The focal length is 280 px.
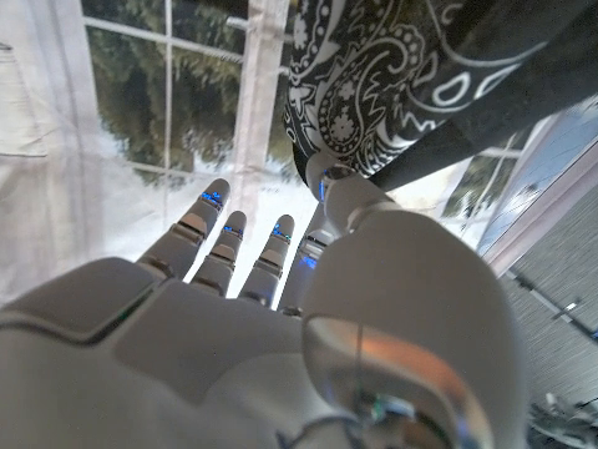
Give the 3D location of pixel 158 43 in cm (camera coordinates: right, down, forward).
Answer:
(-14.6, -17.3, 28.3)

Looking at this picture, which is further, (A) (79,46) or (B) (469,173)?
(B) (469,173)

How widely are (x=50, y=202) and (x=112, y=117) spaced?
0.450 ft

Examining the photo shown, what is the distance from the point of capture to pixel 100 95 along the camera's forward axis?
294 millimetres

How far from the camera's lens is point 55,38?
0.258 meters

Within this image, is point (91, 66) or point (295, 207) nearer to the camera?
point (91, 66)

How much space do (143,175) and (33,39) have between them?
0.147 metres

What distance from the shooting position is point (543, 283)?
1594mm

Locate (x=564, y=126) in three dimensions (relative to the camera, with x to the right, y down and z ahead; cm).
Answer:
(51.8, -17.6, 58.5)

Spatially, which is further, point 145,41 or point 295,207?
point 295,207

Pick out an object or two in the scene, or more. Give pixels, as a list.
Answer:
- fabric (401, 75)

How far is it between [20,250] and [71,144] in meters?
0.163

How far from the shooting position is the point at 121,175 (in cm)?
33.1

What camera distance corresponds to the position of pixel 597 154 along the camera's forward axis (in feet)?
2.187

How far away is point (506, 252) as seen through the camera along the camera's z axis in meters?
0.810

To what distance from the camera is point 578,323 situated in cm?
149.6

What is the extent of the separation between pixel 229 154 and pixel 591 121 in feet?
2.381

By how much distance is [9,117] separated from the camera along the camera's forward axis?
0.929 ft
